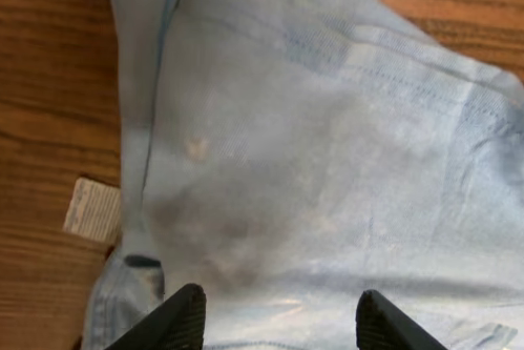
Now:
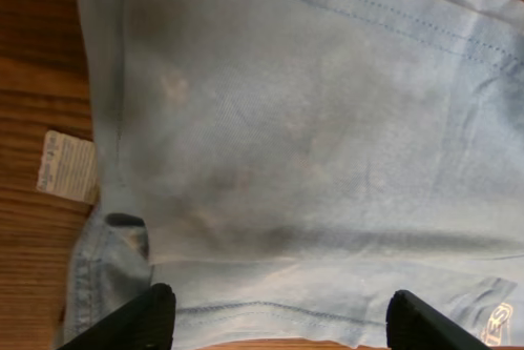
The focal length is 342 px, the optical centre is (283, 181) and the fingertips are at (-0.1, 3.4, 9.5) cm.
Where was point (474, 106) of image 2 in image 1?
[470, 164]
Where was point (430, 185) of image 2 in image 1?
[429, 235]
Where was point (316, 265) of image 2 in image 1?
[320, 307]
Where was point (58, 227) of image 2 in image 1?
[78, 265]
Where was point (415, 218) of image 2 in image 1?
[415, 265]
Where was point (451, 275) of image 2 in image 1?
[451, 320]
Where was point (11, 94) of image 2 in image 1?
[49, 145]
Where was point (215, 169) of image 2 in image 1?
[229, 219]
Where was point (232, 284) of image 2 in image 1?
[239, 324]
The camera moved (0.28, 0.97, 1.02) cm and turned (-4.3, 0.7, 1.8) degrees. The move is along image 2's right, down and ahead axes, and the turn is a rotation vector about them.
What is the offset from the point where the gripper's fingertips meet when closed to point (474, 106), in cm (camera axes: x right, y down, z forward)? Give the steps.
In image 1: (470, 164)
Lens distortion: small
With the camera's turn undone = (470, 164) rotated by (4.3, -0.7, -1.8) degrees = (465, 133)
Parallax in y = 133 - 106 = 27 px
Pixels from centre = 133 - 181 = -48 px
Depth = (focal length · move down - pixels from centre · move ahead) / parallax = (342 · 0.97 - (-48) · 1.02) / 27 = (331.74 - (-48.96)) / 27 = 380.7 / 27 = 14.1 cm
Right of the camera = (x - centre x) · depth / focal length = (474 - 283) · 14.1 / 342 = 7.9 cm
Down from the camera = (y - centre y) · depth / focal length = (106 - 181) · 14.1 / 342 = -3.1 cm
Offset = (right, down, depth) - fingertips = (7.9, -3.1, 14.1) - (-0.1, 3.4, 9.5) = (8.0, -6.5, 4.6) cm
Between the fingers? no
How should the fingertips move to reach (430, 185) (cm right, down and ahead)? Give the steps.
In image 1: (429, 235)
Lens distortion: small
With the camera's turn undone = (429, 235) rotated by (4.3, -0.7, -1.8) degrees = (424, 204)
Parallax in y = 204 - 185 = 19 px
Pixels from centre = 204 - 181 = 23 px
Depth = (focal length · move down - pixels from centre · move ahead) / parallax = (342 · 0.97 - 23 · 1.02) / 19 = (331.74 - 23.46) / 19 = 308.28 / 19 = 16.2 cm
Right of the camera = (x - centre x) · depth / focal length = (430 - 283) · 16.2 / 342 = 7.0 cm
Down from the camera = (y - centre y) · depth / focal length = (185 - 181) · 16.2 / 342 = 0.2 cm
Offset = (right, down, depth) - fingertips = (7.0, 0.2, 16.2) - (-0.1, 3.4, 9.5) = (7.1, -3.2, 6.7) cm
Between the fingers? no
